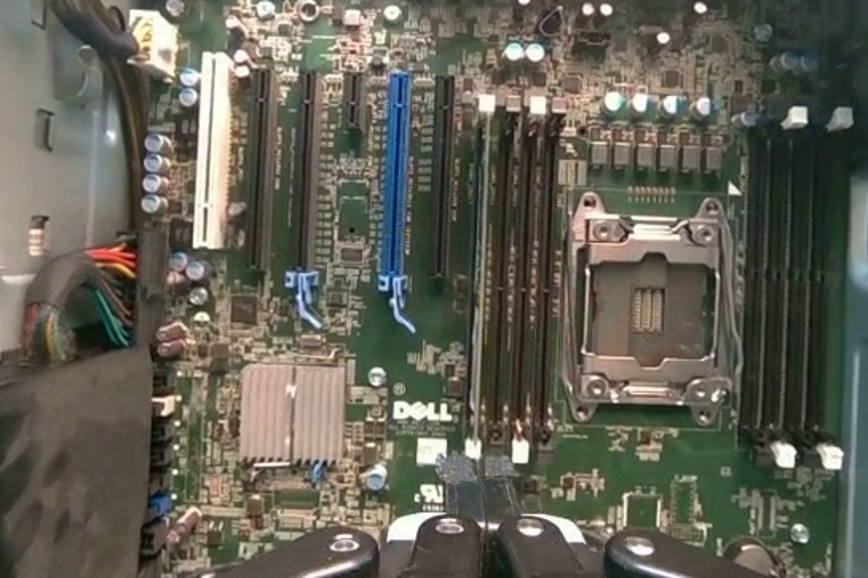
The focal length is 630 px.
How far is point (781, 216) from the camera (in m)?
0.284
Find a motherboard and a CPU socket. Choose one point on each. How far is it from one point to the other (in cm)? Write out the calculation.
Motherboard: at (520, 221), depth: about 28.5 cm
CPU socket: at (648, 289), depth: about 28.5 cm
Offset across the image: about 6.6 cm
Depth offset = 28.5 - 28.5 = 0.0 cm
Distance = sqrt(offset across the image^2 + depth offset^2) = sqrt(6.6^2 + 0.0^2) = 6.6 cm
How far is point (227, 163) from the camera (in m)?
0.283
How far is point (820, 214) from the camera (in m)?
0.285
